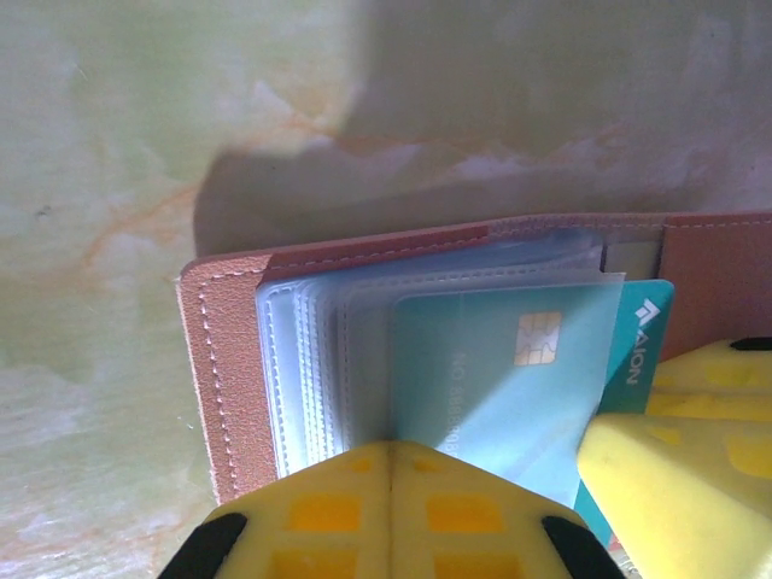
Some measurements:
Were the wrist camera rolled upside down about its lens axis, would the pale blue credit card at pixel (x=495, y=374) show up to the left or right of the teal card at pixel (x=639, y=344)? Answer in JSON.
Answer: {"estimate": "right"}
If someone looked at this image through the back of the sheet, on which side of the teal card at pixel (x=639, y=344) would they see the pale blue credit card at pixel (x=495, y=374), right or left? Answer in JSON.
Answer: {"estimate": "right"}
